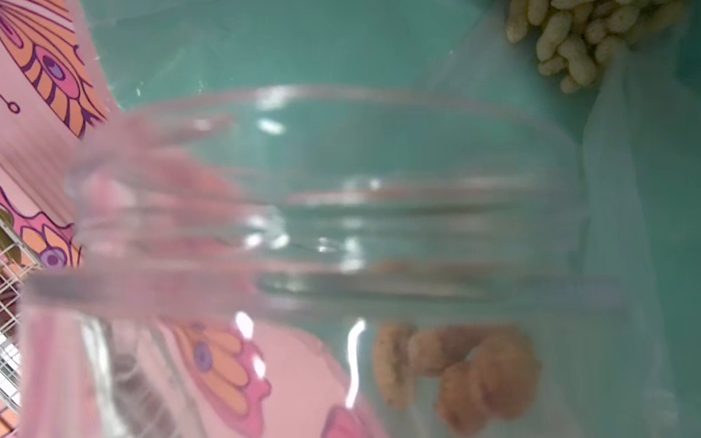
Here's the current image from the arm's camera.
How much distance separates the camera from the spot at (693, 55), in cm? 27.0 cm
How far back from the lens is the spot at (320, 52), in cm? 22.7 cm
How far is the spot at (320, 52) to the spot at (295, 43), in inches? 0.6 in
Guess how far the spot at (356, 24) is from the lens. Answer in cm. 23.9 cm
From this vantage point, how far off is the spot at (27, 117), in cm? 38.9 cm
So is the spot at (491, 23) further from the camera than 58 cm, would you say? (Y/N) N
